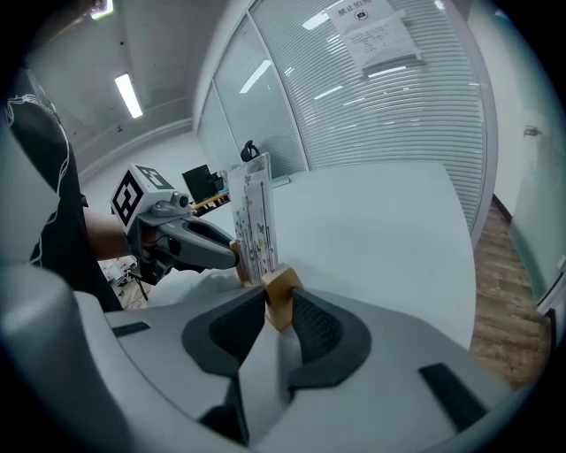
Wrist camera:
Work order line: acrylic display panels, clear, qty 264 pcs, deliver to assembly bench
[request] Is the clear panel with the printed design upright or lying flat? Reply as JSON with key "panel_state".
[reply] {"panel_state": "upright"}
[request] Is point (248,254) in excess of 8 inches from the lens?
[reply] no
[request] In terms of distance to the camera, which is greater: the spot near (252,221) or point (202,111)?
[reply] point (202,111)
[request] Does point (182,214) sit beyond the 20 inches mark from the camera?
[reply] no
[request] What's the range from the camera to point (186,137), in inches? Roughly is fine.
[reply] 119 inches
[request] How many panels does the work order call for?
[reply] The work order calls for 264 pcs.
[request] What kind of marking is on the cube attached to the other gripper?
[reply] black and white square fiducial-style markers
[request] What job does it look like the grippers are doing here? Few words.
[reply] handling small wooden-looking pieces at a clear panel
